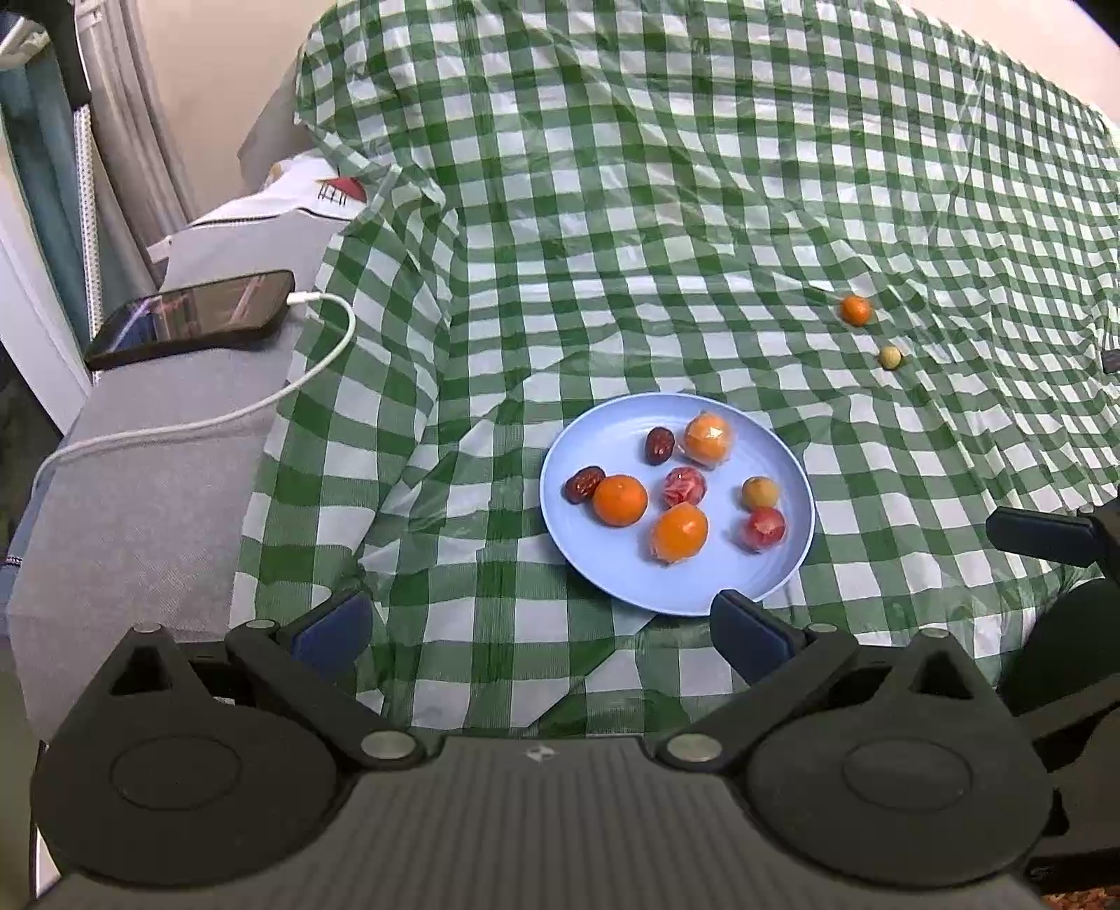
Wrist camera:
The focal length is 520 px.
Let's figure out how wide the small orange fruit @ (620, 500) is. Use cm. Around 3.6 cm
Which one is more distant from the lens: the blue plate or the small orange fruit @ (620, 500)? The blue plate
What's the range from the camera to the phone? Use cm. Around 28.5 cm
